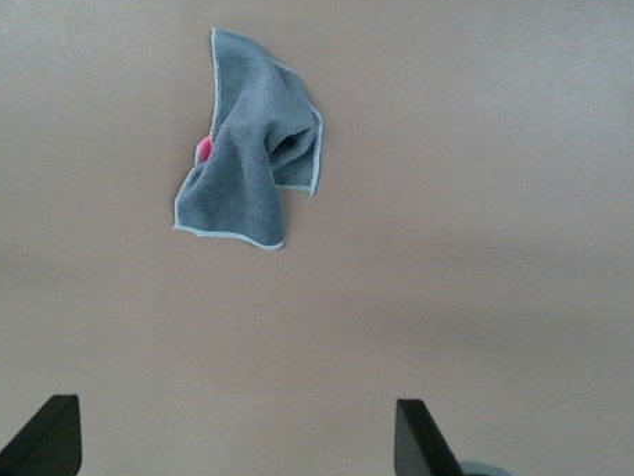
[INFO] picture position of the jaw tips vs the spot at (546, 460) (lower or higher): higher
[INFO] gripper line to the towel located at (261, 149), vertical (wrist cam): up by 8.1 cm
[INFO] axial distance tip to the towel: 37.2 cm
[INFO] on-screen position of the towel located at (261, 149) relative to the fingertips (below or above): above
